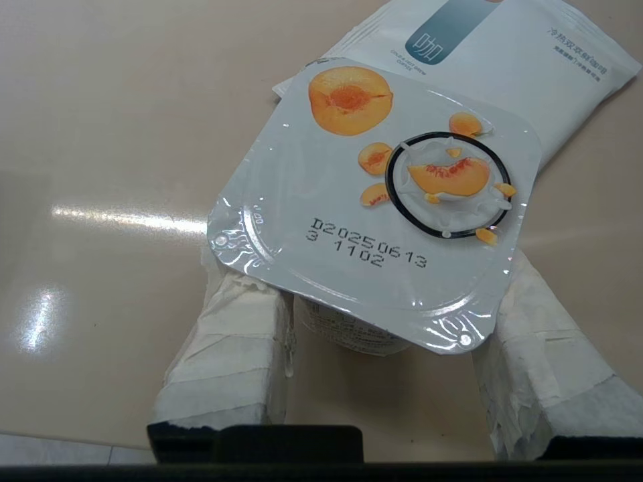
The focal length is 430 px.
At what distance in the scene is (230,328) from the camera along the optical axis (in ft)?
0.302

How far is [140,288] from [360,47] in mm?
126

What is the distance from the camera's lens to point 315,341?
0.147 metres

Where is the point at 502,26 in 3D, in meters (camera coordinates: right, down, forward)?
(0.076, -0.090, 0.180)

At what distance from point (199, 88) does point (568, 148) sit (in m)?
0.150

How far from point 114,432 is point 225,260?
0.258 feet

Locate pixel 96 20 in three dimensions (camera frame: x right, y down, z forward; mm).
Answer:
(-95, -93, 187)

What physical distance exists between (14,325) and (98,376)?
3.4 centimetres

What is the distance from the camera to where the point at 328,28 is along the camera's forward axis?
0.611ft

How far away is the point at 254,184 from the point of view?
0.110 metres

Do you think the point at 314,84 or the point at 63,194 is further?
the point at 63,194

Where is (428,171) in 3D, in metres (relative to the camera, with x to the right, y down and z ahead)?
(0.027, -0.017, 0.108)

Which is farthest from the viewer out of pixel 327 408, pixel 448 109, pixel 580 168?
pixel 580 168

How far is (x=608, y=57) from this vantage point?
0.176 meters

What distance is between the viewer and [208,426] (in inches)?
3.02

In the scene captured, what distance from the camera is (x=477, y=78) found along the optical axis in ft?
0.564

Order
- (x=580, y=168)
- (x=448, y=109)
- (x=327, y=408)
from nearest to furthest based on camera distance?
(x=448, y=109), (x=327, y=408), (x=580, y=168)

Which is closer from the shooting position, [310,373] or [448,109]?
[448,109]

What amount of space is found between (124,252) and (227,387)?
0.093 meters

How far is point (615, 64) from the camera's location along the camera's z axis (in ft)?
0.577

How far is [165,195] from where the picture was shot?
0.535 feet

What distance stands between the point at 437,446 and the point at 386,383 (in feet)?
0.082

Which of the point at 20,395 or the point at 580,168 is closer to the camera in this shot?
the point at 20,395
